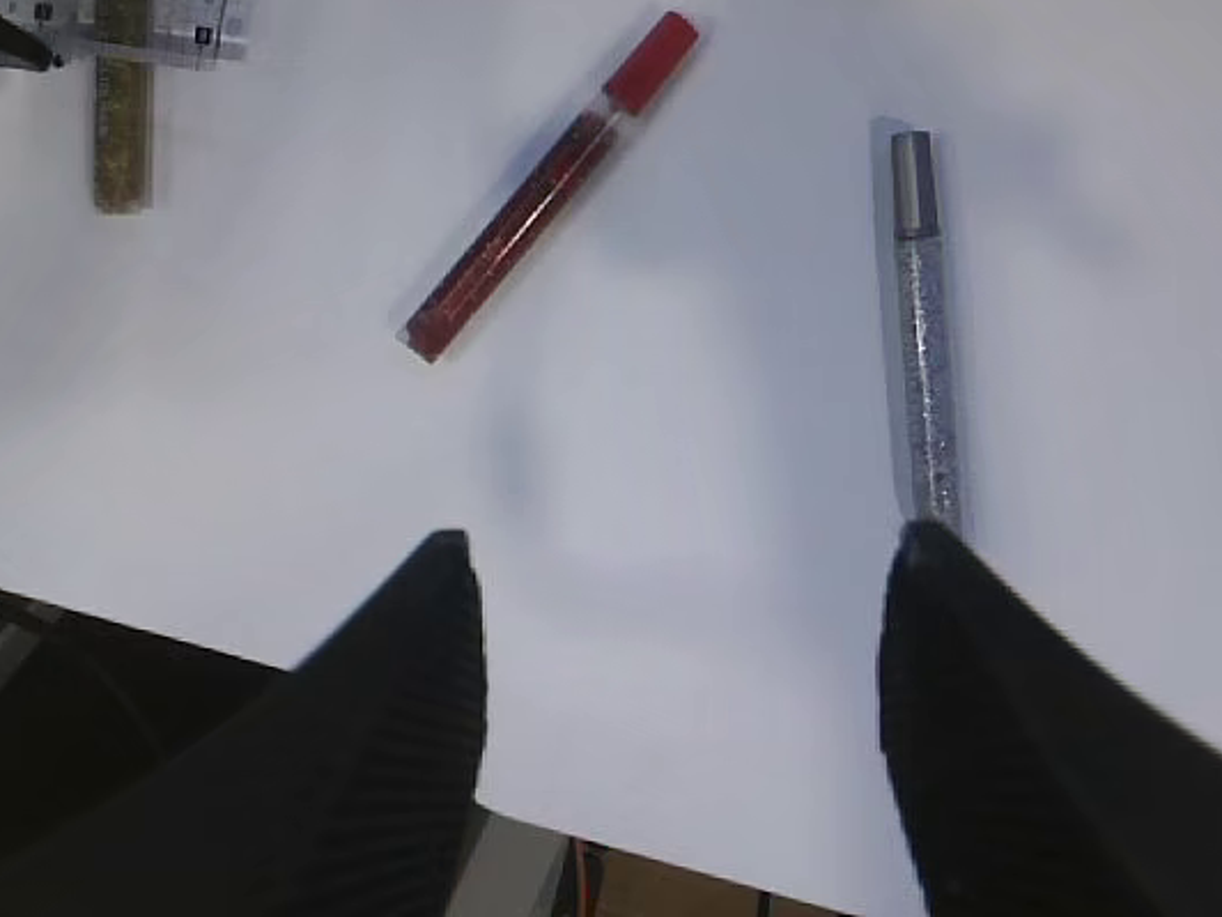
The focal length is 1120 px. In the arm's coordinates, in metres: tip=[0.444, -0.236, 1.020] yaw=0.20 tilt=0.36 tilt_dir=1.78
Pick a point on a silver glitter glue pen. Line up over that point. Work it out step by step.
Silver glitter glue pen: pixel (919, 226)
Where the gripper would land: (666, 350)
Error right in the image ≈ 0.077 m
Error up in the image ≈ 0.037 m
Image right, in the arm's axes = (cos(yaw), sin(yaw)) = (cos(0.20), sin(0.20)) = (0.980, 0.199)
Image up, in the arm's axes = (-sin(yaw), cos(yaw)) = (-0.199, 0.980)
Move = error right * image right + error up * image up = 0.077 * (0.980, 0.199) + 0.037 * (-0.199, 0.980) = (0.068, 0.052) m
Goal = tip + move = (0.444, -0.236) + (0.068, 0.052) = (0.512, -0.184) m
Distance to move = sqrt(0.068^2 + 0.052^2) = 0.086 m
Lined up before the move (within 0.02 m)? 0.086 >= 0.02, so no
